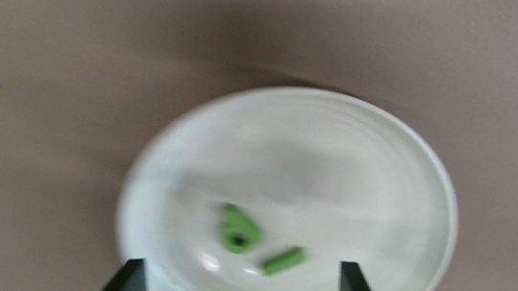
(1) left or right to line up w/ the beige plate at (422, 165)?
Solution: Right.
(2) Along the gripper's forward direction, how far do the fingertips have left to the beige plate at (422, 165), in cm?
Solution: 4.9 centimetres.
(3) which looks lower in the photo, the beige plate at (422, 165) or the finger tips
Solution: The finger tips.
